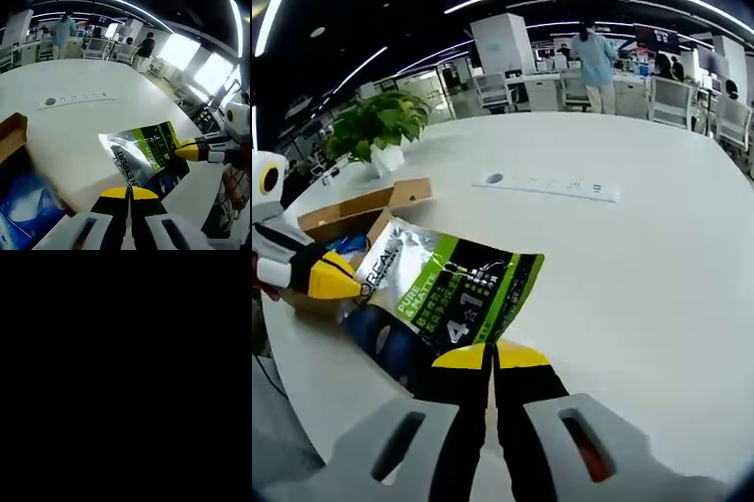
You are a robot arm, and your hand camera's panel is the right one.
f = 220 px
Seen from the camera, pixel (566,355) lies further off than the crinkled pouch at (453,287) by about 5 cm.
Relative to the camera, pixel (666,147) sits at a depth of 43 cm.
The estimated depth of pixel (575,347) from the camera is 20 cm.
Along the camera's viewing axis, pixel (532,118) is 74 cm out.
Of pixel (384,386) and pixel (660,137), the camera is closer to pixel (384,386).
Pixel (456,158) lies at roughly 59 cm from the camera.
